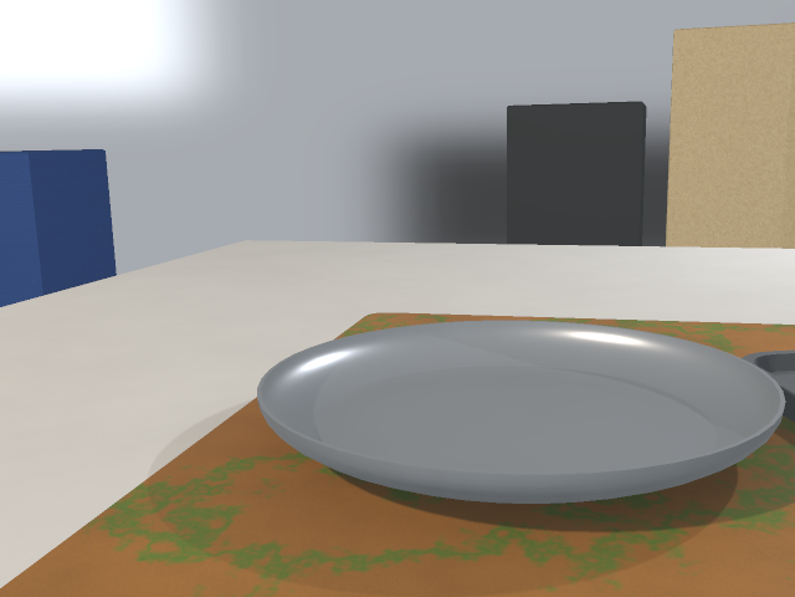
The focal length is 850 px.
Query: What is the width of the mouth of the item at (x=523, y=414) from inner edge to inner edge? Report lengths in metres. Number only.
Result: 0.181
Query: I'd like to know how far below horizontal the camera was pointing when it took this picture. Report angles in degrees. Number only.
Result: 11
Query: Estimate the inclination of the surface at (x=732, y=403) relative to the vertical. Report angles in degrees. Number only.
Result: 60
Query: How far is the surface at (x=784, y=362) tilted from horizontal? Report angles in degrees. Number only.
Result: 90
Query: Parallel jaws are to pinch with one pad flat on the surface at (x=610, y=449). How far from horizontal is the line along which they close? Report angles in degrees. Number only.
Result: 90
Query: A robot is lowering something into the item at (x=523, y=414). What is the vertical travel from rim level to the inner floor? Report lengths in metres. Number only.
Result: 0.017
